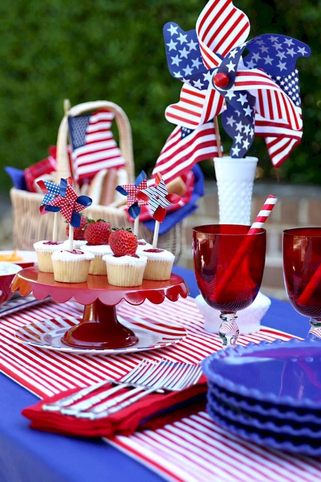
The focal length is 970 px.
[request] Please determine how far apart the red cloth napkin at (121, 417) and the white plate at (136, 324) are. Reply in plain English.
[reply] The segment joining the red cloth napkin at (121, 417) and the white plate at (136, 324) has a length of 37.7 centimetres.
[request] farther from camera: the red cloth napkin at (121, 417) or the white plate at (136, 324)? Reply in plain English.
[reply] Measured from the camera, the farther of the red cloth napkin at (121, 417) and the white plate at (136, 324) is the white plate.
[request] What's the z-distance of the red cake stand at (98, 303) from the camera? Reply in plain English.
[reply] Seen from the camera, the red cake stand at (98, 303) lies at a depth of 131.8 centimetres.
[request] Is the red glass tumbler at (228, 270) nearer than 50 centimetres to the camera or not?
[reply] no
